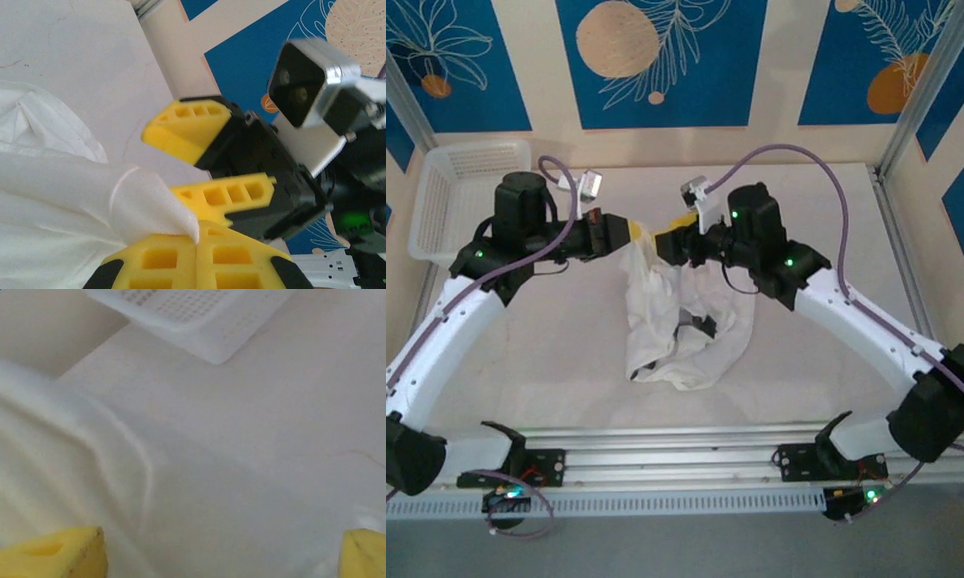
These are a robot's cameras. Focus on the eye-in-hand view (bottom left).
> If you measured from the camera, how much farther would the spot at (102,349) be than the spot at (351,369) in cm? A rough figure will do.
Roughly 19 centimeters.
> What's the distance from my viewpoint to the spot at (23,489) in cm? A rough figure will do.
The depth is 10 centimeters.
> Can you tell me which is farther away, the spot at (318,321) or the spot at (344,500)?
The spot at (318,321) is further away.
